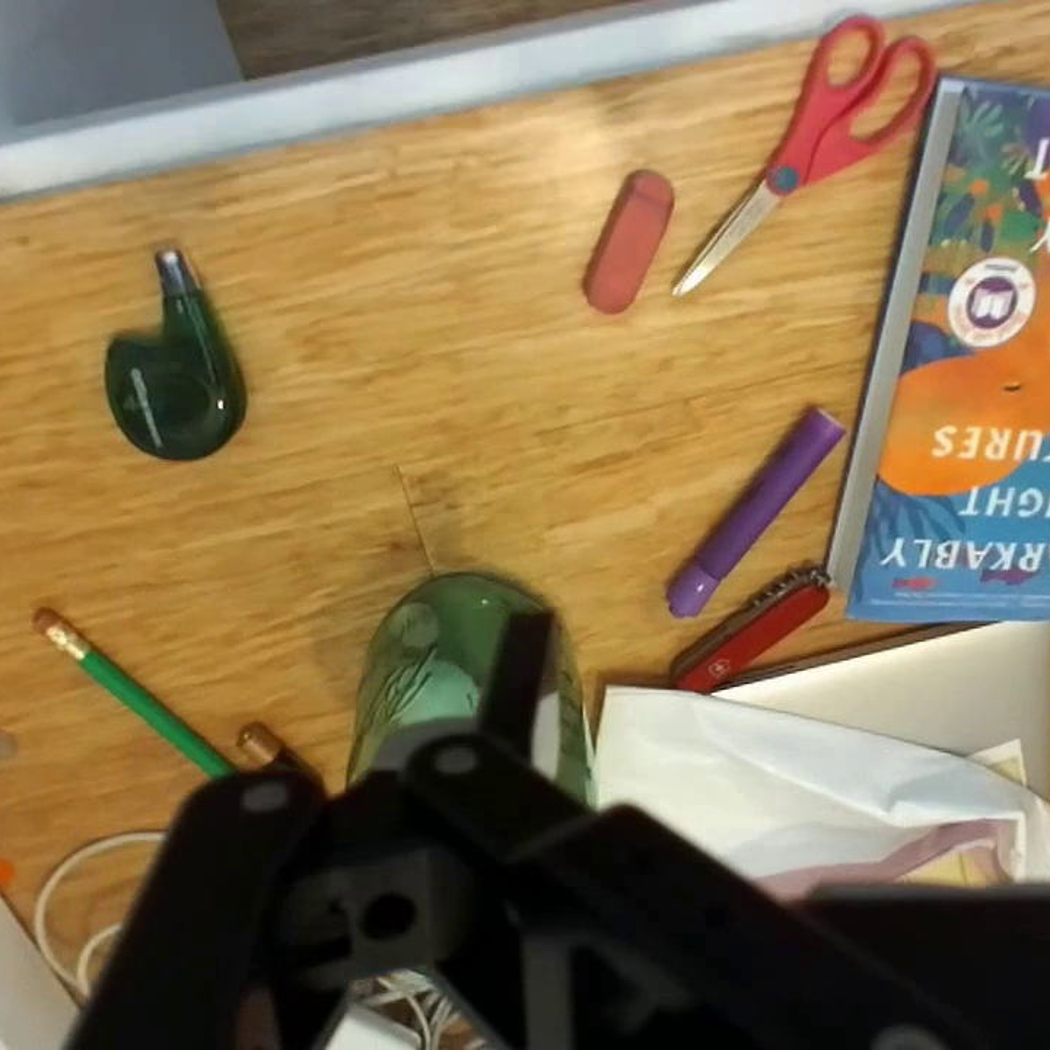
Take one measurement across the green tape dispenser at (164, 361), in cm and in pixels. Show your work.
Real size ≈ 5.0 cm
Edge pixels: (106, 388), (224, 334)
Apparent size = √((224 − 106)² + (388 − 334)²) = 130 px
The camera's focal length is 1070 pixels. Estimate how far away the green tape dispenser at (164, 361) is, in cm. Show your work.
Depth = focal length × real size ÷ apparent size = 1070 × 5.0 ÷ 130 = 41.2 cm
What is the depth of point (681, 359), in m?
0.467
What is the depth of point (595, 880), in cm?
8.9
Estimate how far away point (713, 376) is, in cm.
47.3
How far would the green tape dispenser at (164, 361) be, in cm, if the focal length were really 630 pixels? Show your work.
Depth = focal length × real size ÷ apparent size = 630 × 5.0 ÷ 130 = 24.2 cm
